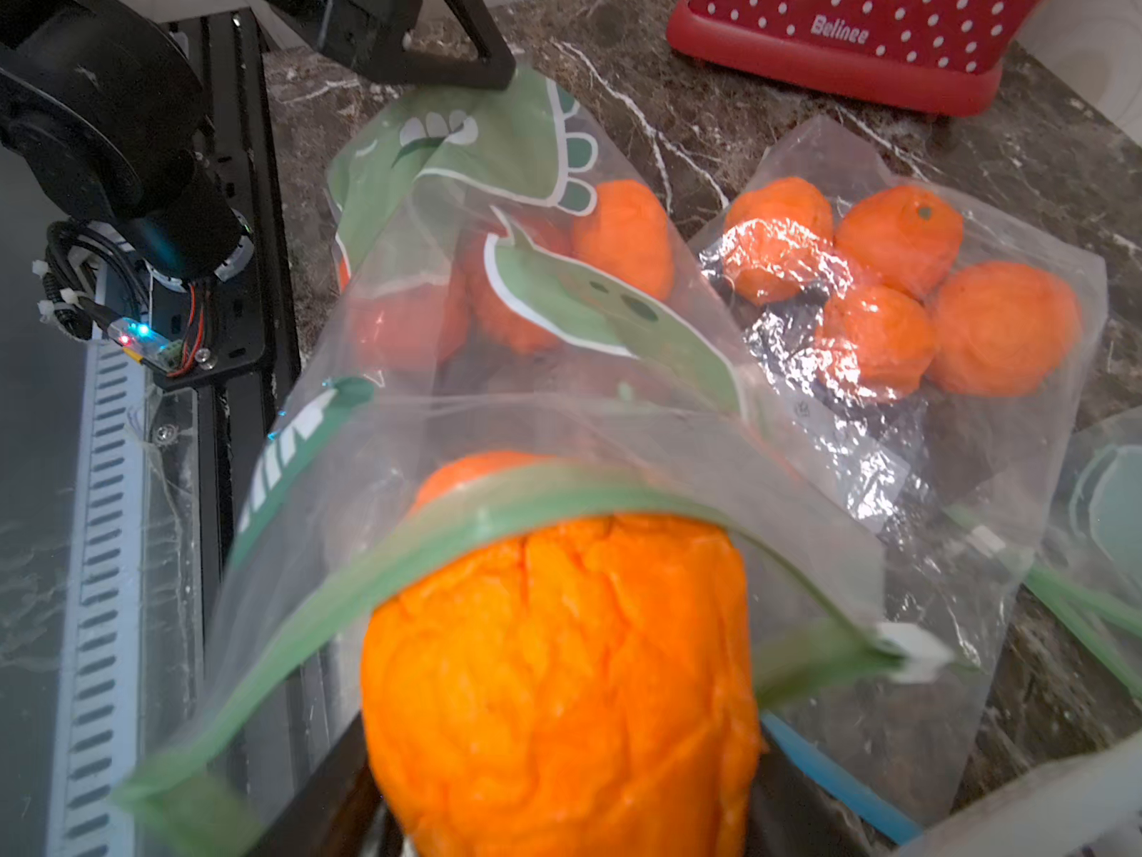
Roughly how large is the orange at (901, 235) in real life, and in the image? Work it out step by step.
Actual span: about 5.6 cm
Edge pixels: (876, 272), (932, 193)
Apparent span = sqrt((932 - 876)^2 + (272 - 193)^2) = 97 px
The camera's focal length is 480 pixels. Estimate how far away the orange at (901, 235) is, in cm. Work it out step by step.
Distance from the camera = focal length * actual span / apparent span = 480 * 5.6 / 97 = 27.7 cm
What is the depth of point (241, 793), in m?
0.227
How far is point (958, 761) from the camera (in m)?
0.231
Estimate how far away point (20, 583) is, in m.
0.260
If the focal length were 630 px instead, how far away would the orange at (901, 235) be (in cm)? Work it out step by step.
Distance from the camera = focal length * actual span / apparent span = 630 * 5.6 / 97 = 36.4 cm
